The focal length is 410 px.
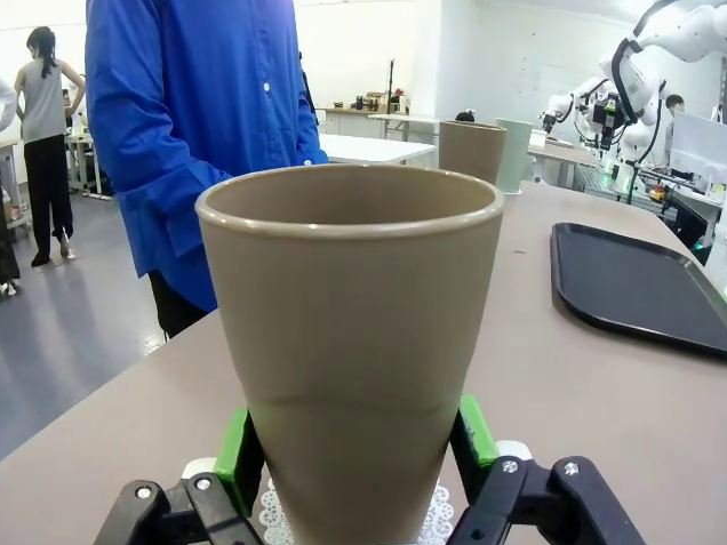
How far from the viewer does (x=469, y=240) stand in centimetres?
7.3

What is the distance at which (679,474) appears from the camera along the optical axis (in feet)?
0.628

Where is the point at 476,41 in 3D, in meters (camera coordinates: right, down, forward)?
(1.183, -2.435, 3.789)

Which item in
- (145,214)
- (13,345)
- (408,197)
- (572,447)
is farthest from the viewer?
(13,345)

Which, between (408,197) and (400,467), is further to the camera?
(408,197)

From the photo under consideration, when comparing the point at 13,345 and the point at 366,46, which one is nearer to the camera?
the point at 13,345

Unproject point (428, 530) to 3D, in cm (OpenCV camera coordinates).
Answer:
(3.2, 12.8, 17.6)

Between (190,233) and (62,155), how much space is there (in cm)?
271.5

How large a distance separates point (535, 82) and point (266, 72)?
4091 mm

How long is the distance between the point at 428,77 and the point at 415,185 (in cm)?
376.2

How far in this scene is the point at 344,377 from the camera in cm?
7.9

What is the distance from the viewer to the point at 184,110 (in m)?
0.497

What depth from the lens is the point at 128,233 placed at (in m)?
0.587

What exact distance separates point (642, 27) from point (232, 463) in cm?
117.7

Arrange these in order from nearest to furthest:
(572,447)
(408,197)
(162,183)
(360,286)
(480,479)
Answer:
(360,286), (480,479), (408,197), (572,447), (162,183)

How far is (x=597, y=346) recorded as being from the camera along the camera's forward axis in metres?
0.331

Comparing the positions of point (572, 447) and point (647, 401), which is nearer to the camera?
point (572, 447)

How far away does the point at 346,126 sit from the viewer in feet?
12.931

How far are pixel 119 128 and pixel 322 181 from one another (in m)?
0.452

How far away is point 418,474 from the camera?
0.343ft

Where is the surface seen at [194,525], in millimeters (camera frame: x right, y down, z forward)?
(-42, 62, 83)

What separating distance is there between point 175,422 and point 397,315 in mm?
219

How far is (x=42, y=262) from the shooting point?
7.753 feet
